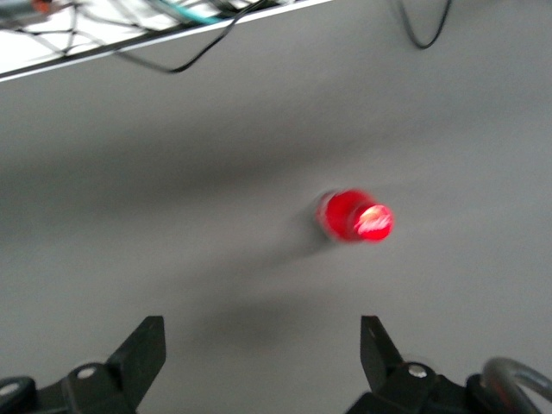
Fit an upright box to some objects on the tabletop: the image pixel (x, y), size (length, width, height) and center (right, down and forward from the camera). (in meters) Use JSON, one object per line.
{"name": "red plastic bottle", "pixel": [350, 215], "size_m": [0.045, 0.042, 0.174], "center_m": [0.063, 0.006, 0.337]}

